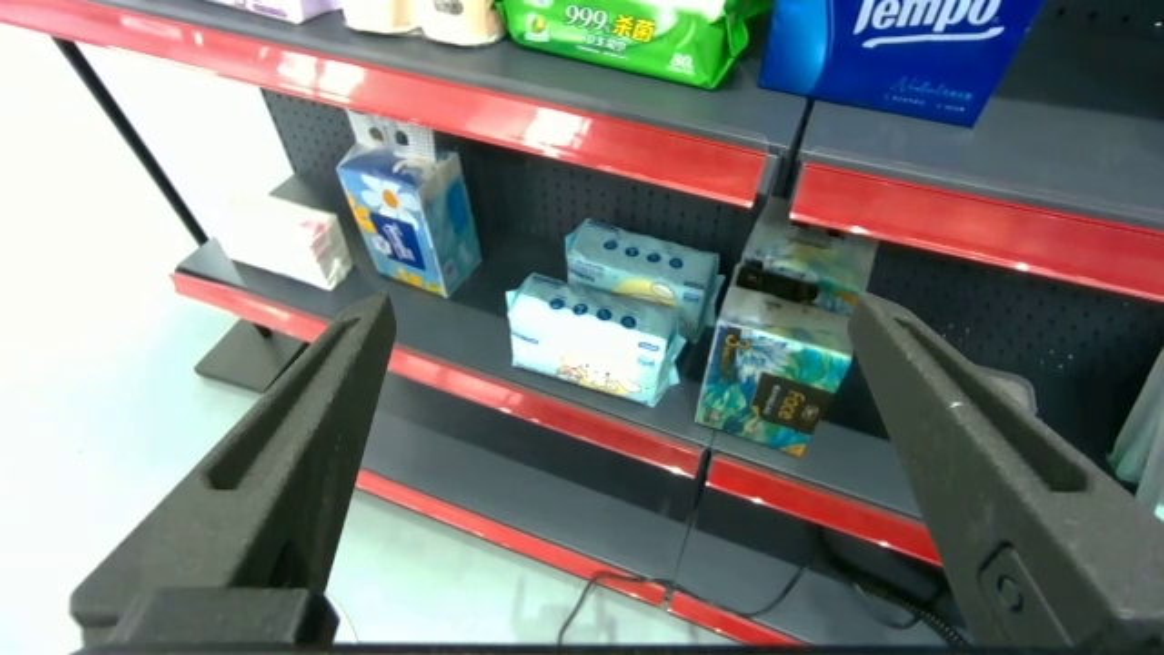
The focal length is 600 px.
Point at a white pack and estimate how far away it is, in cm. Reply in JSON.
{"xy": [282, 241], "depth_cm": 82.6}
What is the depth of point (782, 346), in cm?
57.4
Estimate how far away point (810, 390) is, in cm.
60.3
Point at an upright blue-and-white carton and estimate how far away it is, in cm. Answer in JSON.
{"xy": [410, 222], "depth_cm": 76.5}
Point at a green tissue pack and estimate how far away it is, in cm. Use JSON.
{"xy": [619, 28], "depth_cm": 45.8}
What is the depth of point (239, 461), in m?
0.085
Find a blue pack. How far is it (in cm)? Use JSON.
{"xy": [903, 44], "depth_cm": 40.3}
